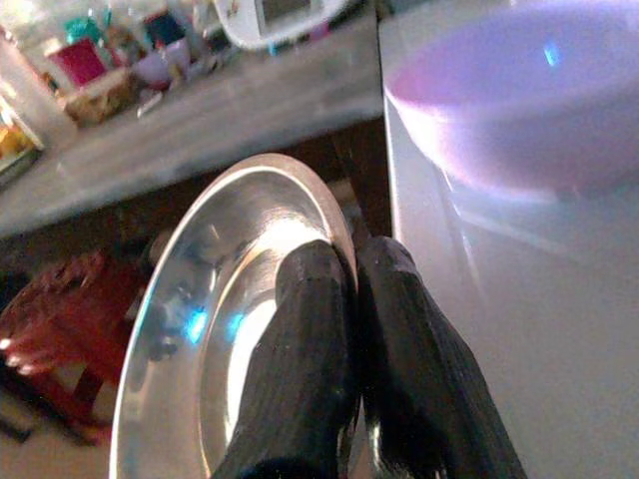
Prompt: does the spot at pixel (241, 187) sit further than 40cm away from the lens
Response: No.

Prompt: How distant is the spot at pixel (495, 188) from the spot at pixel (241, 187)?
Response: I'd say 11cm.

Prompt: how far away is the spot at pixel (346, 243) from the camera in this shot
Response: Approximately 9cm.

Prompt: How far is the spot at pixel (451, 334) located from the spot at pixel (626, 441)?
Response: Looks like 8cm.

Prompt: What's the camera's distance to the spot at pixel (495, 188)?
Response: I'd say 17cm.

